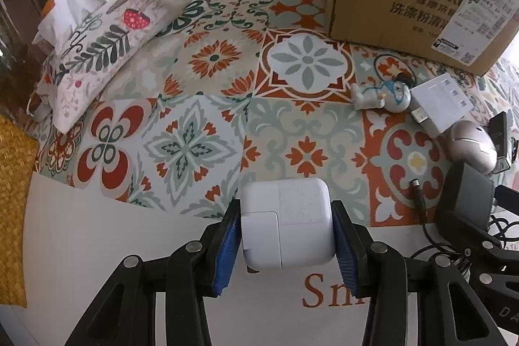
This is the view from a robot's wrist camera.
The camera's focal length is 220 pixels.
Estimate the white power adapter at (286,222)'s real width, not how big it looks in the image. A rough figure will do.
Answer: 0.04 metres
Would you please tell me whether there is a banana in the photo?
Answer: No, there is no banana visible in the photo.
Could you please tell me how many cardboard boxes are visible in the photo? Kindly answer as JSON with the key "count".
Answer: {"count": 1}
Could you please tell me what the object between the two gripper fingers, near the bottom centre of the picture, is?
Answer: It is a white, rounded-square power adapter.
